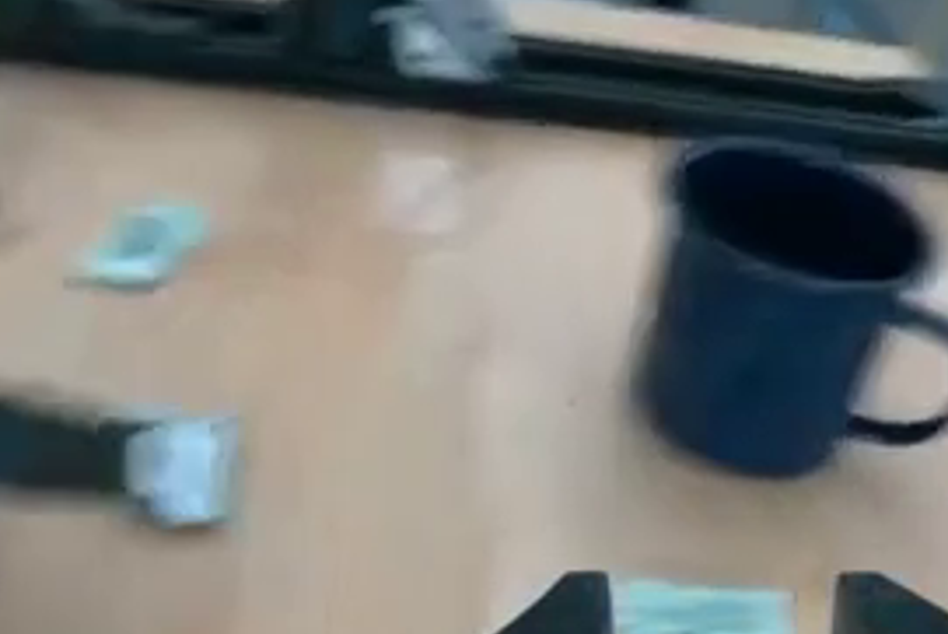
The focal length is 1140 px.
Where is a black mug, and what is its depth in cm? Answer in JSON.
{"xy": [795, 306], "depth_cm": 36.1}
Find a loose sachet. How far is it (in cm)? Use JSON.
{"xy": [701, 621], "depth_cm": 34.8}
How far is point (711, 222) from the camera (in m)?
0.424
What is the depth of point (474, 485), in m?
0.379
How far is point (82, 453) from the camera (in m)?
0.247
